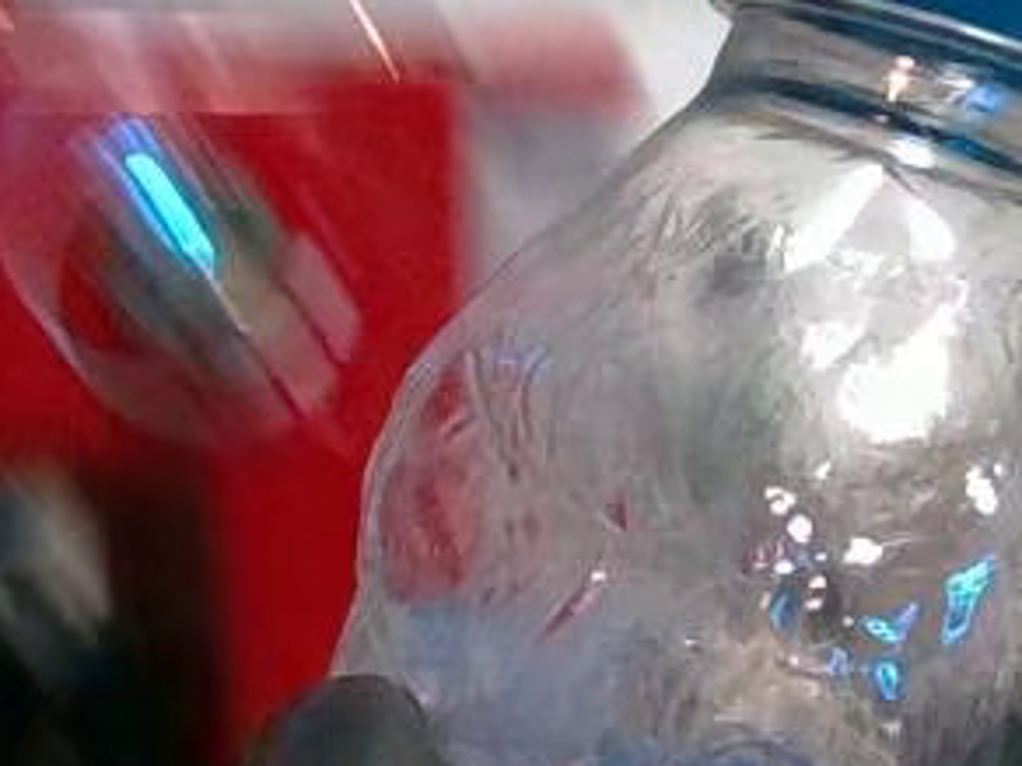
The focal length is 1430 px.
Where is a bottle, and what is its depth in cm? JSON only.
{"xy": [729, 484], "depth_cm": 8.4}
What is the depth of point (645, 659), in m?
0.085
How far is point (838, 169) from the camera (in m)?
0.082
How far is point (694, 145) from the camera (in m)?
0.087
